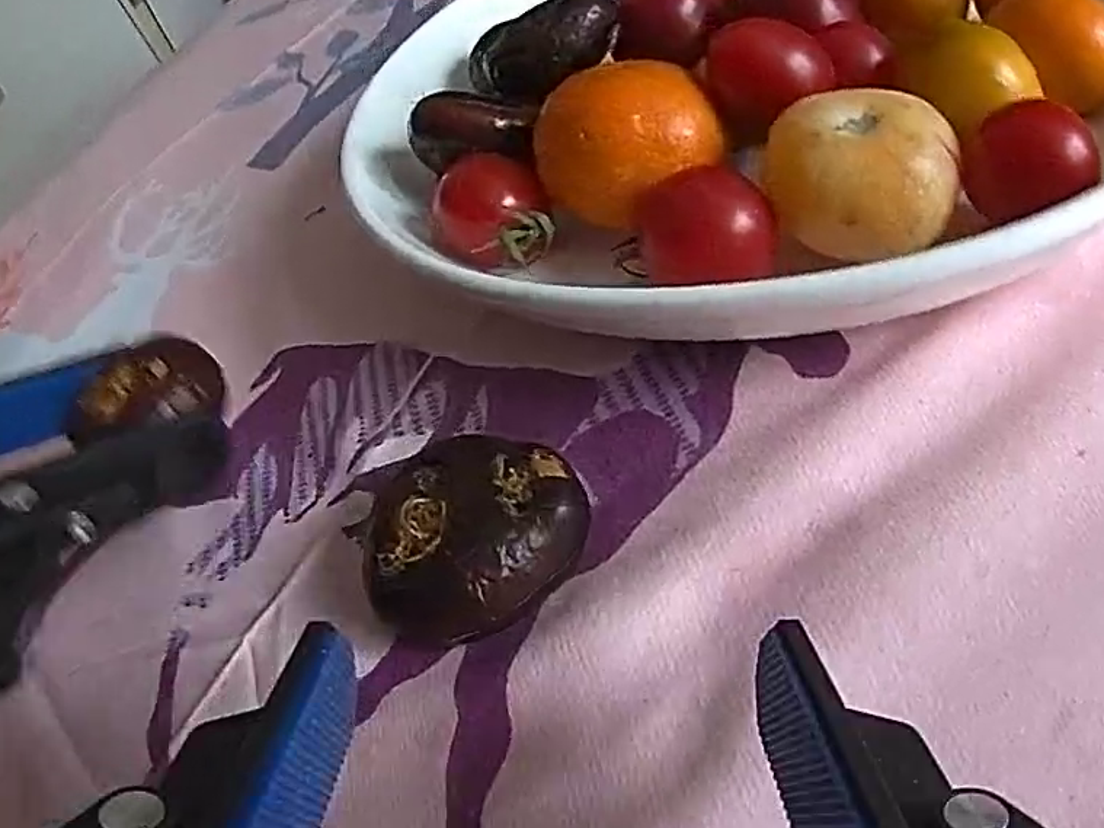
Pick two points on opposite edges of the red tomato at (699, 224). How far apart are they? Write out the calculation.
Physical size ≈ 2.9 cm
Edges: (639, 229), (775, 219)
Size in pixels = √((775 - 639)² + (229 - 219)²) = 136 px
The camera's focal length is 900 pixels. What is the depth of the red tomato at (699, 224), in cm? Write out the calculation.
Distance from the camera = focal length · physical size / size in pixels = 900 · 2.9 / 136 = 19.2 cm
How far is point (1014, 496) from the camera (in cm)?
15.2
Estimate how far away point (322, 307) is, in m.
0.27
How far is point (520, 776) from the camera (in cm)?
15.1
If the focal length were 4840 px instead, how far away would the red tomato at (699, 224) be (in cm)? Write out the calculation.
Distance from the camera = focal length · physical size / size in pixels = 4840 · 2.9 / 136 = 103.2 cm
